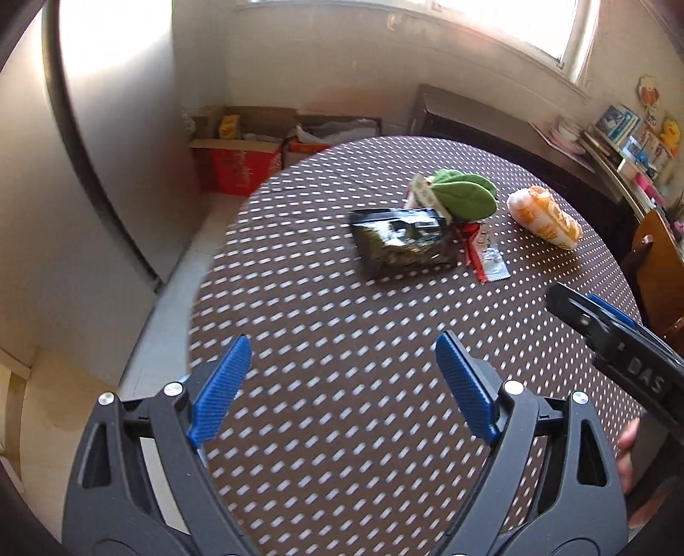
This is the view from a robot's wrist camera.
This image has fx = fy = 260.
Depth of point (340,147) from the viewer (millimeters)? Around 299 mm.
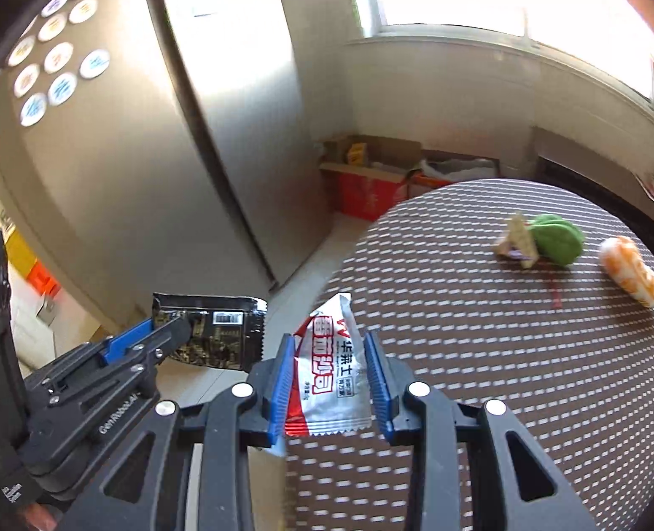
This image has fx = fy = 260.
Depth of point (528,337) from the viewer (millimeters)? Around 158 mm.
